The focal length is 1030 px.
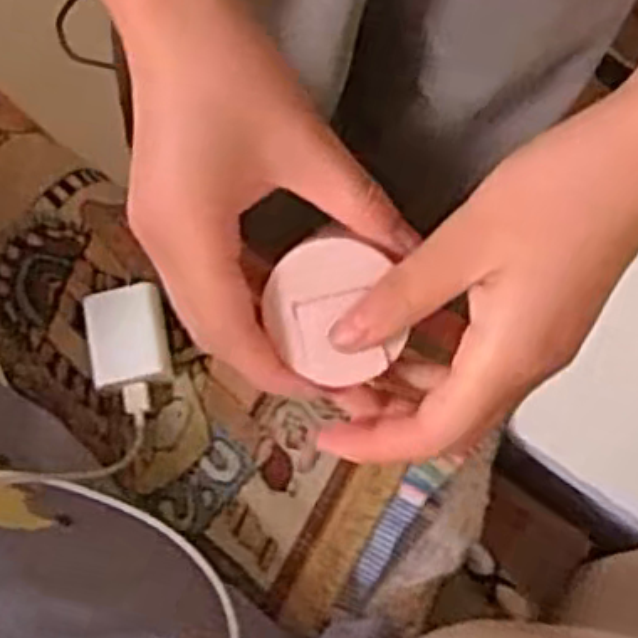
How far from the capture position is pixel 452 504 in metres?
0.589

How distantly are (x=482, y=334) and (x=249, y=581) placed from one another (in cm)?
30.7

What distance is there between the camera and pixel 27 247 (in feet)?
2.114

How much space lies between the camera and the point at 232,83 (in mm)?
318

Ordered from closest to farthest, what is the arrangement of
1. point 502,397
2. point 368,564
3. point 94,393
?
point 502,397 → point 368,564 → point 94,393

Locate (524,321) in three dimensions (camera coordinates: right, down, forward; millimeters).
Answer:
(61, 1, 307)

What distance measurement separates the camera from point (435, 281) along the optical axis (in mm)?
312

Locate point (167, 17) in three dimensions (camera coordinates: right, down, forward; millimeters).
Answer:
(-47, -93, 313)

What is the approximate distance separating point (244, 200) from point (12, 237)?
14.61 inches

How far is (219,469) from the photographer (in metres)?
0.596

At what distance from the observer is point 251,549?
57.8 centimetres

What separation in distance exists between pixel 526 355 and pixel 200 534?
1.052 ft

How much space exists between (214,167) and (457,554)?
0.340 m

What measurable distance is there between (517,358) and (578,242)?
0.127ft

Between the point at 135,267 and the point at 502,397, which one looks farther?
the point at 135,267

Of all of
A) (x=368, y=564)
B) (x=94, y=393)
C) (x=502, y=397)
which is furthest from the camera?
(x=94, y=393)

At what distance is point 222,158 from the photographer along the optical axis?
0.322 meters

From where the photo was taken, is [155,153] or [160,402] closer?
[155,153]

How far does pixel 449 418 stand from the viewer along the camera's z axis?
0.320 m

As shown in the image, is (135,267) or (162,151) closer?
(162,151)

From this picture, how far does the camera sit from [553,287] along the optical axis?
305 millimetres

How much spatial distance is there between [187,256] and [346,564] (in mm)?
289

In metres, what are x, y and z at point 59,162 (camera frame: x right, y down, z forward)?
(-0.176, -0.106, 0.685)
